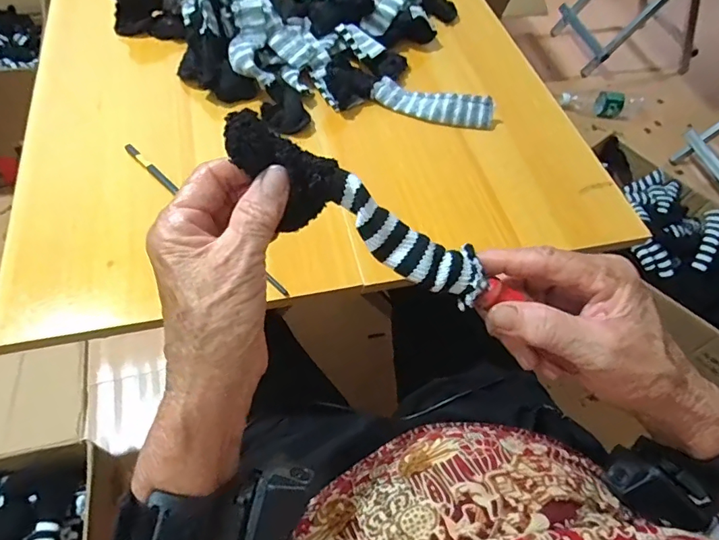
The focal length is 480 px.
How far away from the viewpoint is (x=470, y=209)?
0.481 meters

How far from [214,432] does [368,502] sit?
120 mm

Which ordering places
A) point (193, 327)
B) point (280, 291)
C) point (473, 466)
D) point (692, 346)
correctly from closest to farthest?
point (193, 327)
point (473, 466)
point (280, 291)
point (692, 346)

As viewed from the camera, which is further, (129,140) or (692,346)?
(692,346)

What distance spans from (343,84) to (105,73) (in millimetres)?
275

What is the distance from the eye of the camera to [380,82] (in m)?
0.556

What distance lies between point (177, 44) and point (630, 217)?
55.4 cm

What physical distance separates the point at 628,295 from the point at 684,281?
725 millimetres

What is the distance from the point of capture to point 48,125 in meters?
0.491

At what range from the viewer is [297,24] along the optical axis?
562 millimetres

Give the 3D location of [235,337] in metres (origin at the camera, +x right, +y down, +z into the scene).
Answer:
(-0.060, 0.032, 0.229)

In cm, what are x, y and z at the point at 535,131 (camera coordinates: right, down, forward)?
(20.7, -16.3, 56.0)

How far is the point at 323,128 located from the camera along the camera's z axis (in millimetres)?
535

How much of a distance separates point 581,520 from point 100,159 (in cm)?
50.2

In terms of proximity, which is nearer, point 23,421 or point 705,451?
point 705,451

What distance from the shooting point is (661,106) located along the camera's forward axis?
1501mm

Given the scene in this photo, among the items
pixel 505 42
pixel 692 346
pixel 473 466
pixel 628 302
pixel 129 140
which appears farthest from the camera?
pixel 692 346

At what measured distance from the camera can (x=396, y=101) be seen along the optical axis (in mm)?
552

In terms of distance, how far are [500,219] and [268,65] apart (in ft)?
1.035

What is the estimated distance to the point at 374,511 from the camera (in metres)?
0.291

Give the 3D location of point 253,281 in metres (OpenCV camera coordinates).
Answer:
(-0.052, 0.005, 0.234)

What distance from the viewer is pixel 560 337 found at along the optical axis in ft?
0.836
